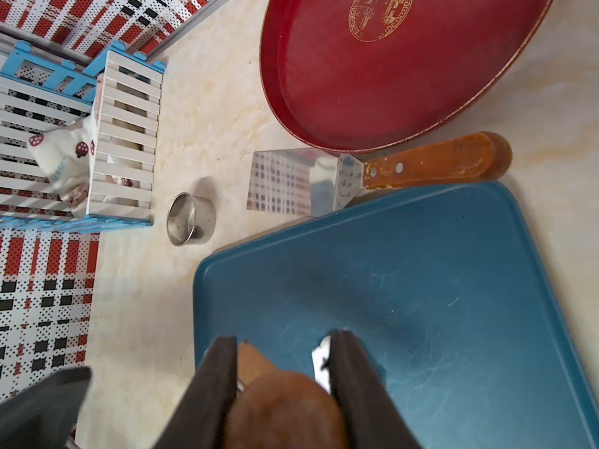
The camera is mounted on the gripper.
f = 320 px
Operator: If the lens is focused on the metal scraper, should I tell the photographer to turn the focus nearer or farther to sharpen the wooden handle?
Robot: nearer
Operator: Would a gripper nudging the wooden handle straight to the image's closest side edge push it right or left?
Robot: right
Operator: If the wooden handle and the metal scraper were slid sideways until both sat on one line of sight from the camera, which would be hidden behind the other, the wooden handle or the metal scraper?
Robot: the metal scraper
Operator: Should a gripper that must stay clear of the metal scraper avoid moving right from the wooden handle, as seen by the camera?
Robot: no
